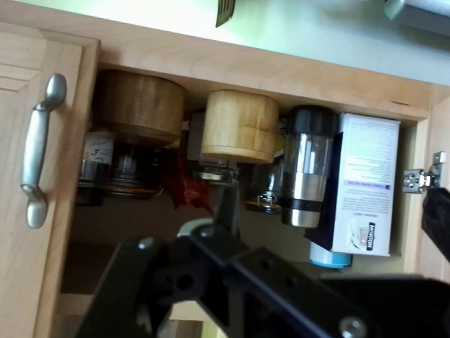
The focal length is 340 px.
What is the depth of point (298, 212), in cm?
40.6
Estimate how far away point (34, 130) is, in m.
0.264
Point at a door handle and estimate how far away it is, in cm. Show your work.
Location: (35, 141)
Opposite edges: (28, 226), (52, 75)
Span in pixels = √((52 − 28)² + (226 − 75)²) = 153 px
Real span ≈ 12.5 cm
Depth = focal length × real span / span in pixels = 340 × 12.5 / 153 = 27.8 cm
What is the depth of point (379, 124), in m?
0.411
